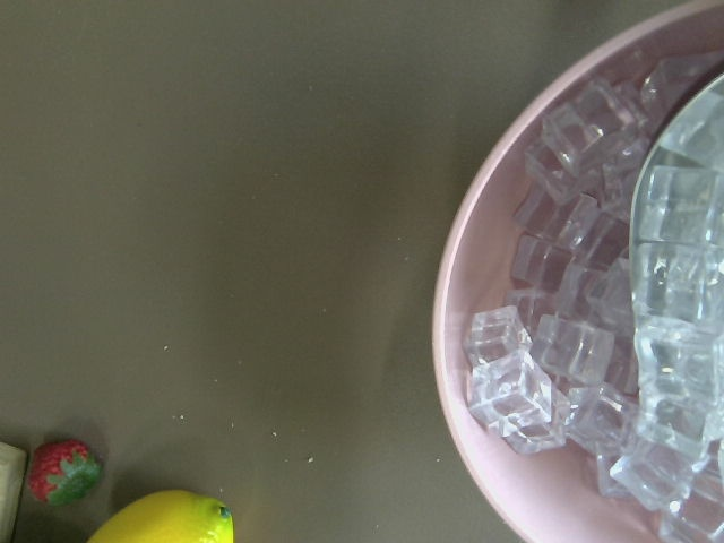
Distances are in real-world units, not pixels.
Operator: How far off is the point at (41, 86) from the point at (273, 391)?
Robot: Around 19.5 cm, point to point.
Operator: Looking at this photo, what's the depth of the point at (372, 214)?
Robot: The camera is 26.0 cm from the point at (372, 214).
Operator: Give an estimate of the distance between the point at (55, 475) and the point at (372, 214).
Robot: Just about 20.9 cm.
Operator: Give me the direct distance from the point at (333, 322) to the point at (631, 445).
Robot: 14.4 cm
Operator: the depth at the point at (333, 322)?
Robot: I'd estimate 27.1 cm.
